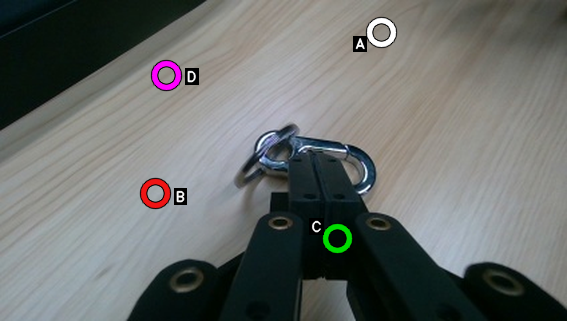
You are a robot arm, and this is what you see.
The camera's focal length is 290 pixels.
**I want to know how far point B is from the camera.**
Approx. 0.110 metres

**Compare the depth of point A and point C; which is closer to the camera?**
Point C

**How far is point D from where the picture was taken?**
Approx. 0.137 metres

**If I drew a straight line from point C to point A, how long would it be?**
Approx. 0.132 metres

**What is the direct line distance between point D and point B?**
Approx. 0.059 metres

